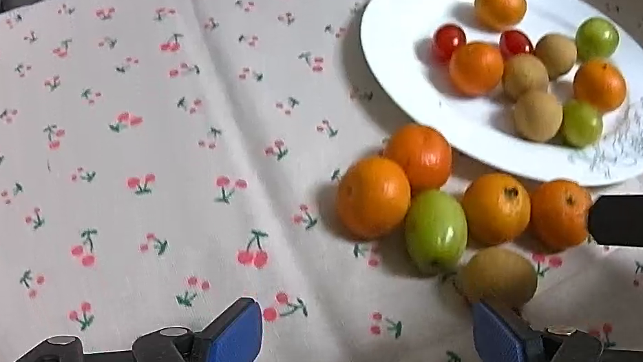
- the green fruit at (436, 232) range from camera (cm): 20.2
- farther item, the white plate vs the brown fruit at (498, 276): white plate
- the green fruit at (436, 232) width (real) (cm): 2.6
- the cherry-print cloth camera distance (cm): 23.9
